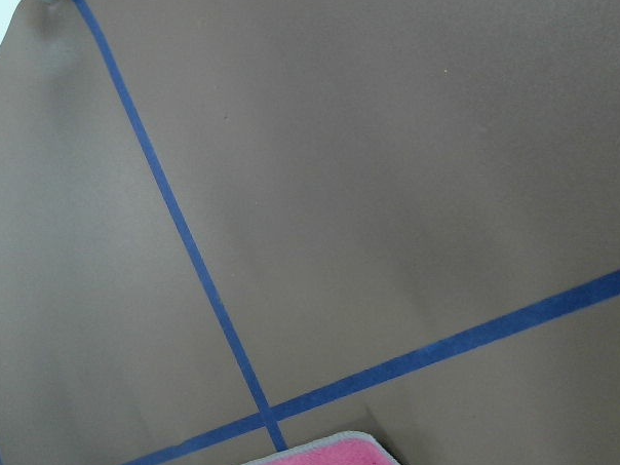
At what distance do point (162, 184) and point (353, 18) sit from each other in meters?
0.187

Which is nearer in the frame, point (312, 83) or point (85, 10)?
point (312, 83)

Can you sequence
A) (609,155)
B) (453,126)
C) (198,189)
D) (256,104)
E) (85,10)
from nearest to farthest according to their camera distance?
1. (609,155)
2. (453,126)
3. (256,104)
4. (198,189)
5. (85,10)

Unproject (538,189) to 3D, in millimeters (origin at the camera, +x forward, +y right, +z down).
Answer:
(230, 110, -21)

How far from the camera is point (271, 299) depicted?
320 mm

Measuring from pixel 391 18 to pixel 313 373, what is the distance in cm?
21.8

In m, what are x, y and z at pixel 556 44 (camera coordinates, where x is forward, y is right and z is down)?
(0.219, 0.114, -0.087)

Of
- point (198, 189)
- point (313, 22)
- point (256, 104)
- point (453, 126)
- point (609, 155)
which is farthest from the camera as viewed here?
point (198, 189)

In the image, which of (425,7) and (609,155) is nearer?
(609,155)

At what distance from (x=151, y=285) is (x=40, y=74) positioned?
0.227 meters

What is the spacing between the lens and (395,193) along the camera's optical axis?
26.7 cm

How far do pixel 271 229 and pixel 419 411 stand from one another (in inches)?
5.63

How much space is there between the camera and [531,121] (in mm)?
228

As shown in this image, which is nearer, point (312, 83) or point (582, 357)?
point (582, 357)

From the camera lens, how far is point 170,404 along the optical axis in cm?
38.4

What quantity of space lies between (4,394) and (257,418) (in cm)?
36.5

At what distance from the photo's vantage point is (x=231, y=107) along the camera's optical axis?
321mm

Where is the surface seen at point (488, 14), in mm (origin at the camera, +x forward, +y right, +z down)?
(233, 88, -107)

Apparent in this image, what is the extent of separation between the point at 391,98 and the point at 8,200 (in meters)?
0.418

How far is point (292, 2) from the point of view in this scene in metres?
0.289

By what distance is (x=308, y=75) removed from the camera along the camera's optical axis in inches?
11.35

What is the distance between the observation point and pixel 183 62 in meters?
0.339

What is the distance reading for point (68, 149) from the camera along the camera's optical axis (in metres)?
0.420
